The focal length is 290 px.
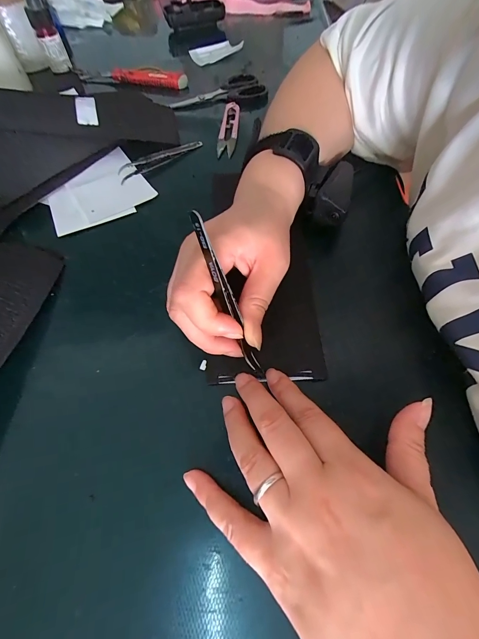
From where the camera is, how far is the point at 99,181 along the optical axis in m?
0.316

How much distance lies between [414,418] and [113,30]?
79.9 centimetres

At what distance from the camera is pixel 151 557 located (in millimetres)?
272

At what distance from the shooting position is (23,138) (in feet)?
0.962

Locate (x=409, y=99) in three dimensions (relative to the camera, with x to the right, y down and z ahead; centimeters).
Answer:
(13.9, -18.0, 23.5)

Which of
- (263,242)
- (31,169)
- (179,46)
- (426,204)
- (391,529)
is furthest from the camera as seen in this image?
(179,46)

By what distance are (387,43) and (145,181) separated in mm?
252

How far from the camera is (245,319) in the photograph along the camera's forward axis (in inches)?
7.47

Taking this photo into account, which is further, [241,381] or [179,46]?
[179,46]

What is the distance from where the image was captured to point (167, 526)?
0.964 feet

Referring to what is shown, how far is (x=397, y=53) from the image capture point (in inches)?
8.96

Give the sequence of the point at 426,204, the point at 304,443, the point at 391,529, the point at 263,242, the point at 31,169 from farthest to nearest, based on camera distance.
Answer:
1. the point at 31,169
2. the point at 426,204
3. the point at 263,242
4. the point at 304,443
5. the point at 391,529

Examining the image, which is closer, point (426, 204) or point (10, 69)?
point (426, 204)

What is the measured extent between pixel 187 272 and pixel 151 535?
0.272 metres

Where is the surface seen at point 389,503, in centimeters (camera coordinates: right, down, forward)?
(6.3, 7.7, 12.2)

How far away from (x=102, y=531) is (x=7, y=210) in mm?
323

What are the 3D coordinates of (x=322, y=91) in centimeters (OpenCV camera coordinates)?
(8.1, -22.3, 28.1)

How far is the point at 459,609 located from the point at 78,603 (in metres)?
0.272

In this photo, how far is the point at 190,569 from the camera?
268mm

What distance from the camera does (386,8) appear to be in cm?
24.0

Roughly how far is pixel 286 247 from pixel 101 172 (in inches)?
9.77

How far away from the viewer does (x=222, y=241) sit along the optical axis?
180 millimetres

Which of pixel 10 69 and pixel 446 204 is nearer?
pixel 446 204
